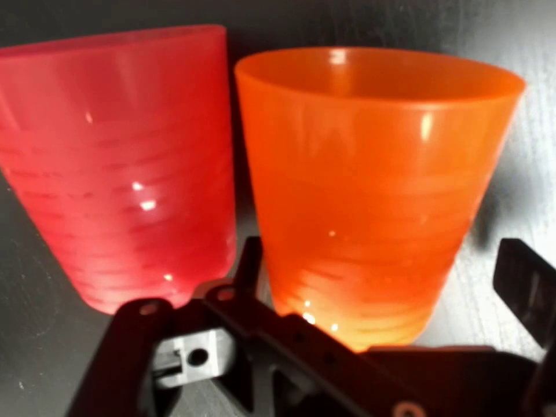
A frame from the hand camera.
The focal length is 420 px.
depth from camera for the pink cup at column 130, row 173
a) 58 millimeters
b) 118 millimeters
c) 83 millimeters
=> b)
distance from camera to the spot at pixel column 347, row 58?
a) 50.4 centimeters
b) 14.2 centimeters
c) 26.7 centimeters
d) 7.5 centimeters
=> b)
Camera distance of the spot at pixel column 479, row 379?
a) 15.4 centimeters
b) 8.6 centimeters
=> b)
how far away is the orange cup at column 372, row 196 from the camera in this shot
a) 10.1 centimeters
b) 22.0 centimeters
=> a)
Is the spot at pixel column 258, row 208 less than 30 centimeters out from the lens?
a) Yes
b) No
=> a)
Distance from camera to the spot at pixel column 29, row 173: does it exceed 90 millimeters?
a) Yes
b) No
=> a)
